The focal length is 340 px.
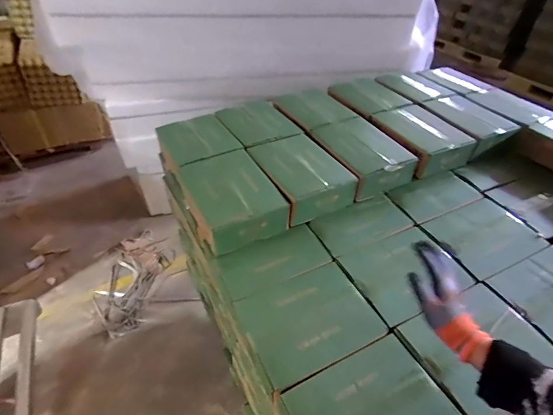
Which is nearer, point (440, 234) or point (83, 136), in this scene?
point (440, 234)

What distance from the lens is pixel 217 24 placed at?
1619mm

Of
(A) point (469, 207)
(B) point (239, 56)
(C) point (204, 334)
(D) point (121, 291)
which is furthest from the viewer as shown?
(B) point (239, 56)

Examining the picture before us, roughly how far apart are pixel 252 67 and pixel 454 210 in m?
1.35

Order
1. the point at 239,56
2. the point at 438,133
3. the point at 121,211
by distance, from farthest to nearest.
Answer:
the point at 121,211, the point at 239,56, the point at 438,133

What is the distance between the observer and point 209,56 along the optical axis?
1.81m

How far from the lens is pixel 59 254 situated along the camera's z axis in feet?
5.76

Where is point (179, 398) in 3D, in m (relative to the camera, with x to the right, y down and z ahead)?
(-0.346, 0.680, 1.224)

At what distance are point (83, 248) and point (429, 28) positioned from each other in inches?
78.67

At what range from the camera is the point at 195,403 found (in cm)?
122.9

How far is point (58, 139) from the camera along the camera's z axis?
2233 millimetres

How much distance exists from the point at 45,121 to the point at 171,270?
4.359ft

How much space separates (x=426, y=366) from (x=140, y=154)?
1575 millimetres

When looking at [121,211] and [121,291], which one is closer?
[121,291]

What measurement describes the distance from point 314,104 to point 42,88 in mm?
1805

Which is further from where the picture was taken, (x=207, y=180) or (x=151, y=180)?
(x=151, y=180)

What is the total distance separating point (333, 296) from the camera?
0.72 m

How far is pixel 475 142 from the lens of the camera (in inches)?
39.77

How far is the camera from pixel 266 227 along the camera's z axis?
0.78 m

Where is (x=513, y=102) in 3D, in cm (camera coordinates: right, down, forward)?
(74.6, -33.0, 108.2)

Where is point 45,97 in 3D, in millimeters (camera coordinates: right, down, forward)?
(-1398, -665, 2077)

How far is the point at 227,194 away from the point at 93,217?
151.8cm

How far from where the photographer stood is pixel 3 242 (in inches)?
70.50
